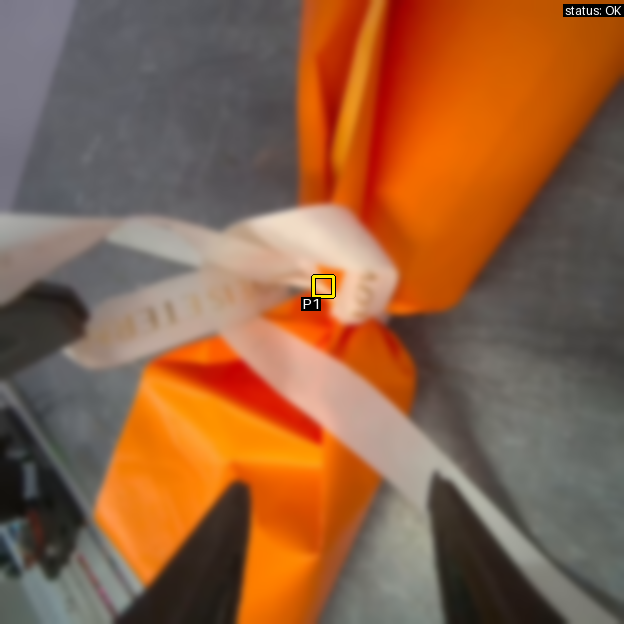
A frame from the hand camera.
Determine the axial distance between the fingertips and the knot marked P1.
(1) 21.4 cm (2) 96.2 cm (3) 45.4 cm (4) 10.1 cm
4
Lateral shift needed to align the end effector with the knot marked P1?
0.6 cm to the left
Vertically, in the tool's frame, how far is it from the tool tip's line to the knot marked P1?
1.3 cm up
